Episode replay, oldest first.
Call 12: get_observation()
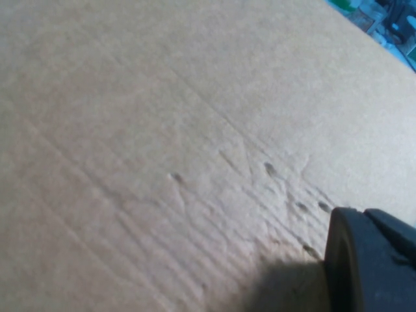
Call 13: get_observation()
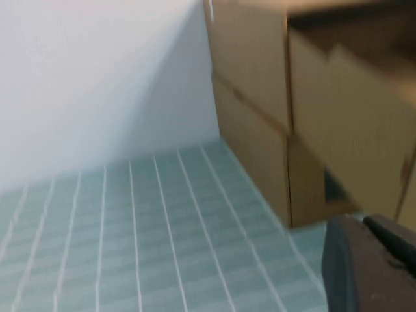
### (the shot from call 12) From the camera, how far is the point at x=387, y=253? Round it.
9 centimetres.

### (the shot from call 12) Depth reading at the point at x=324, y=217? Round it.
14 centimetres.

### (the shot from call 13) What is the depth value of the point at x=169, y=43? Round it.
69 centimetres.

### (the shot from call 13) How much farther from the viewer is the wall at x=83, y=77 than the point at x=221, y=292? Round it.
23 centimetres.

